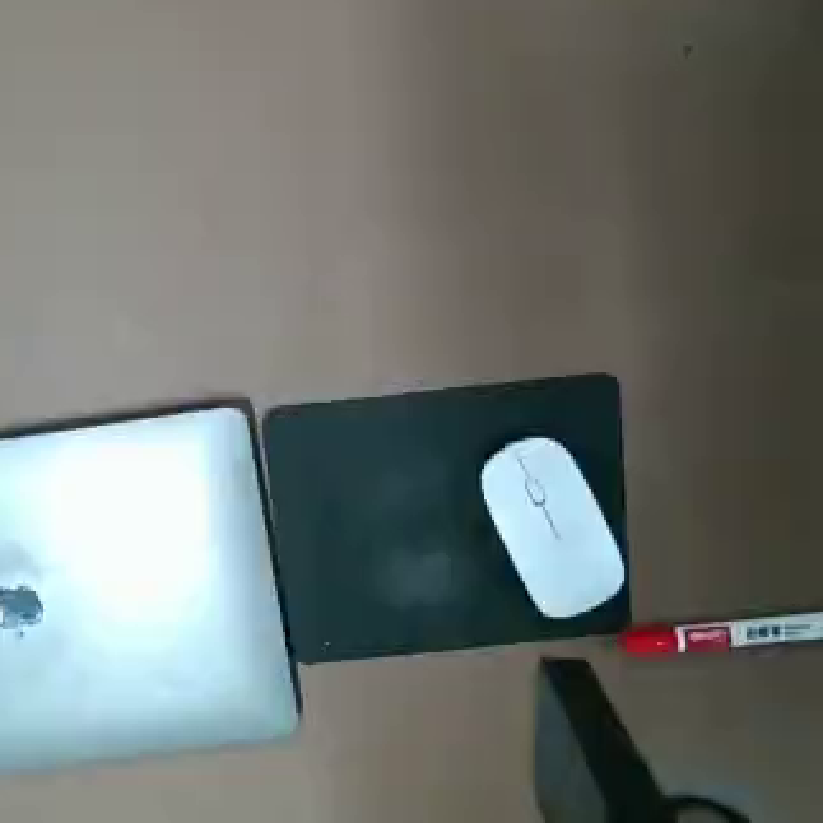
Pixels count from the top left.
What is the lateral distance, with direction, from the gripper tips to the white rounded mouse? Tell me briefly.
That's 14.6 cm right.
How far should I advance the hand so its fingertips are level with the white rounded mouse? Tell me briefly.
About 39.9 cm along the axis.
